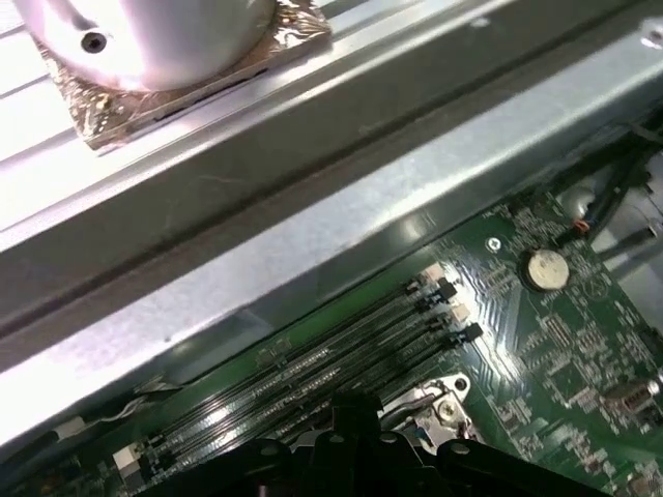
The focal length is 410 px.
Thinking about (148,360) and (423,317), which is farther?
(423,317)

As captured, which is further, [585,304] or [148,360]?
[585,304]

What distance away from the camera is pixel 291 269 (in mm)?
47

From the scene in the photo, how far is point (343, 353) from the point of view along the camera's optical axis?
190 mm

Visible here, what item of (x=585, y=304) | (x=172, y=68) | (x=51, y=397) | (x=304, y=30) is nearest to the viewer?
(x=51, y=397)

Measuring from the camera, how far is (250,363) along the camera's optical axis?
189 mm

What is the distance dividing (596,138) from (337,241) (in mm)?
213

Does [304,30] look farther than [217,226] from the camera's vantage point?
Yes

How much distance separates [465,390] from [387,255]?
7.4 centimetres

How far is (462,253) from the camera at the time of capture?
205 mm

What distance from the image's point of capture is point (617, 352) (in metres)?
0.197

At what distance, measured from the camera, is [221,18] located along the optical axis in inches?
8.78

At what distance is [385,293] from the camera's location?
0.646ft

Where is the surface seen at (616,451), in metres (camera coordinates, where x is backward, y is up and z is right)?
(-0.186, -0.091, 0.131)

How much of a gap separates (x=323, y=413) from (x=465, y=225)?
115 mm

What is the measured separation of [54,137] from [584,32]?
0.271 metres

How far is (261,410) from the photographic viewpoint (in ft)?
0.604

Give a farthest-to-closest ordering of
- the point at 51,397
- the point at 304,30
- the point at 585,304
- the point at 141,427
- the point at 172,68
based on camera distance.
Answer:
the point at 304,30, the point at 172,68, the point at 585,304, the point at 141,427, the point at 51,397

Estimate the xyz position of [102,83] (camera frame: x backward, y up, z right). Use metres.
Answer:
(-0.233, 0.098, -0.132)

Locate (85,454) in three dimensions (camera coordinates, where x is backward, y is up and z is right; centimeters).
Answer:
(-17.9, -8.9, -10.9)

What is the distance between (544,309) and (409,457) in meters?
0.132

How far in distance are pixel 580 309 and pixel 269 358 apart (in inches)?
6.06

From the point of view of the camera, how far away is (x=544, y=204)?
0.700 feet
